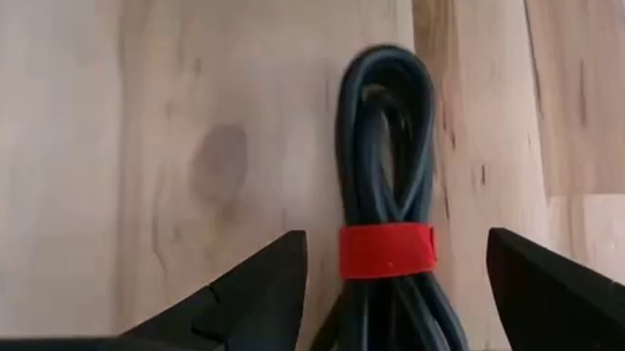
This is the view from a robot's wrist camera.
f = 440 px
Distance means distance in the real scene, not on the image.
Query: The spot at pixel x=43, y=256 from the spot at pixel x=555, y=106, distance?
Result: 17 centimeters.
Query: Now find how far the spot at pixel x=423, y=94 is from the spot at pixel x=27, y=127.
Result: 12 centimeters.
Query: How far is it from the spot at pixel x=121, y=289 over to the spot at pixel x=395, y=160?
Result: 9 centimeters.
